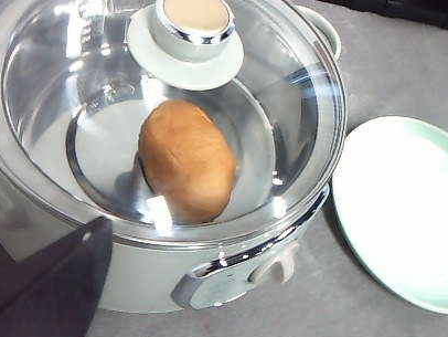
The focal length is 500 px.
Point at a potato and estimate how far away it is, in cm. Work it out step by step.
Location: (188, 160)
Endpoints: (151, 112), (222, 209)
Span in pixels = √((222 − 151)² + (209 − 112)²) = 120 px
True span ≈ 8.4 cm
Distance = focal length × true span / span in pixels = 500 × 8.4 / 120 = 35.0 cm
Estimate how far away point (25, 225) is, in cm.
27.3
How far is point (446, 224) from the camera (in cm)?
51.8
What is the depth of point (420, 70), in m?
0.65
